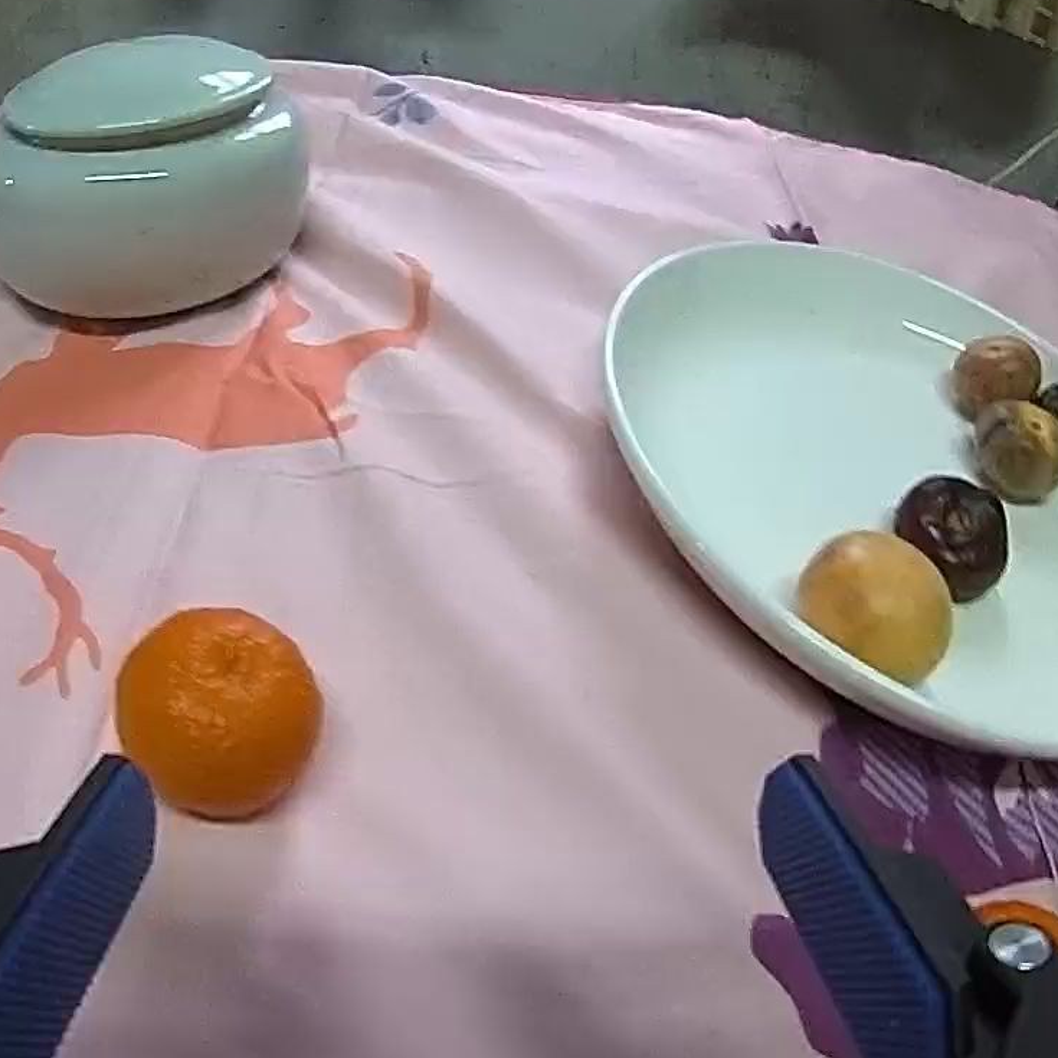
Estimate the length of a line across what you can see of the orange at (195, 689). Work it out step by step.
True size ≈ 4.6 cm
Edge pixels: (143, 637), (291, 785)
Apparent size = sqrt((291 - 143)^2 + (785 - 637)^2) = 209 px
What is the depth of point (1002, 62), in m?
0.83
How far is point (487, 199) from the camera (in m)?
0.38
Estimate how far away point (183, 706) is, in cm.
17.6
